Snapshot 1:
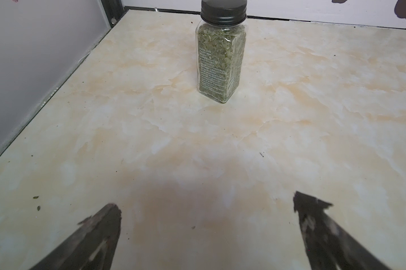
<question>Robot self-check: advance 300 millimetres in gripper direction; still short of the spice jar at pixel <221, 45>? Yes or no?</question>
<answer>no</answer>
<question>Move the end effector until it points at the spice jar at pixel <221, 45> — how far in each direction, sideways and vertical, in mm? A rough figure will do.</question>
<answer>right by 16 millimetres, then up by 56 millimetres</answer>
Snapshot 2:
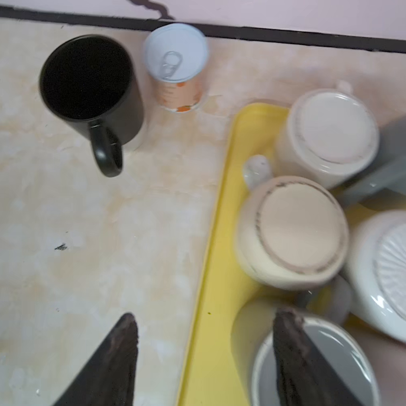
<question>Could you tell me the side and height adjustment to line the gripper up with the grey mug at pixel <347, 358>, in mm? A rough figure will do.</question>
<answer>right by 88 millimetres, then down by 82 millimetres</answer>
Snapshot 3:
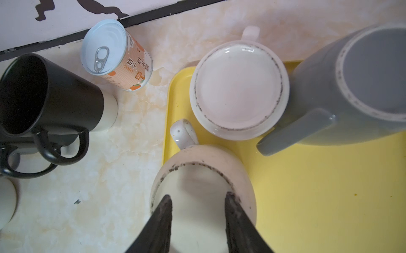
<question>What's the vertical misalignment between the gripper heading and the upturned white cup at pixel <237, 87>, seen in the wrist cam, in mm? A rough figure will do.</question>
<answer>up by 57 millimetres</answer>
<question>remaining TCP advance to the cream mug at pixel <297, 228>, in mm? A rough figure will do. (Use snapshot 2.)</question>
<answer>103 millimetres</answer>
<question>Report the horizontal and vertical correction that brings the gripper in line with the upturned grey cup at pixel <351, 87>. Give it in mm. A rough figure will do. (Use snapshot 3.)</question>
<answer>right by 88 millimetres, then up by 67 millimetres</answer>
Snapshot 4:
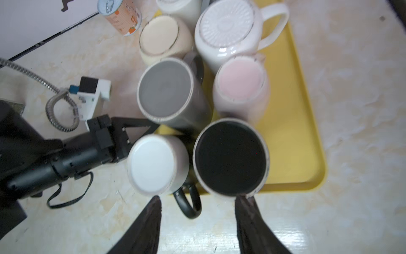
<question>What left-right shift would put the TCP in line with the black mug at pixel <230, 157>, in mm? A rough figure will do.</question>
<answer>right by 36 millimetres</answer>
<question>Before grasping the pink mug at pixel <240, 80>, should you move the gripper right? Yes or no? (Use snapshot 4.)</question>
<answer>yes</answer>
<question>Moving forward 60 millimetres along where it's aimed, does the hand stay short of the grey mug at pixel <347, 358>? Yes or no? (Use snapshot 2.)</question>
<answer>no</answer>
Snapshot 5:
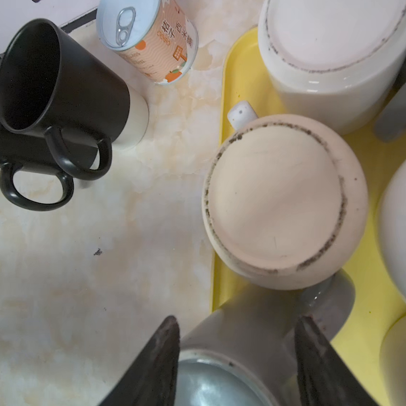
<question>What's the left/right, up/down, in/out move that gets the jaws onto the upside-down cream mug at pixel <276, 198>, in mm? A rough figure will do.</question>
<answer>right by 20 millimetres, then up by 34 millimetres, then forward by 35 millimetres</answer>
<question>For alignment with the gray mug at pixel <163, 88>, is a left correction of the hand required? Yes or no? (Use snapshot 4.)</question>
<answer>yes</answer>
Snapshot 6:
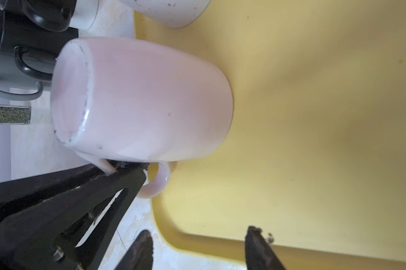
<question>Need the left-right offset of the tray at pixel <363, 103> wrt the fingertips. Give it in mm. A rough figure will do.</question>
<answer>right by 90 millimetres</answer>
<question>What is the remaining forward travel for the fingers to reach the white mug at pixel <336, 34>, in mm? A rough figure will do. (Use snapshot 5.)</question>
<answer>78 millimetres</answer>
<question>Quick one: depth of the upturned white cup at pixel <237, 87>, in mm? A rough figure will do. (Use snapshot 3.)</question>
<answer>116 millimetres</answer>
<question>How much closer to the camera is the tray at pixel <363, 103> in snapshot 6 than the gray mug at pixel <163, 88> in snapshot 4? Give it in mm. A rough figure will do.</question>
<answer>55 millimetres</answer>
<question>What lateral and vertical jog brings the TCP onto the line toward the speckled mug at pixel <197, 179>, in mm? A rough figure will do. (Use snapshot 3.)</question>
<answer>right by 2 millimetres, then up by 7 millimetres</answer>
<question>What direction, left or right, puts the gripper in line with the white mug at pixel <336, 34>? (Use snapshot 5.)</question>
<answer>right</answer>
